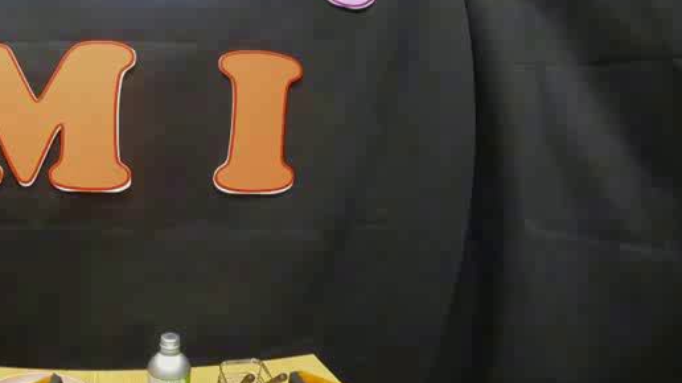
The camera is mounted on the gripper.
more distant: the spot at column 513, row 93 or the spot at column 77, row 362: The spot at column 513, row 93
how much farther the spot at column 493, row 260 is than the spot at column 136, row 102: 23 cm
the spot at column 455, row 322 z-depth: 103 cm
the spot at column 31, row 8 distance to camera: 62 cm
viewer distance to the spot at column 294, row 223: 89 cm
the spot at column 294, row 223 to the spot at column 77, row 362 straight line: 58 cm
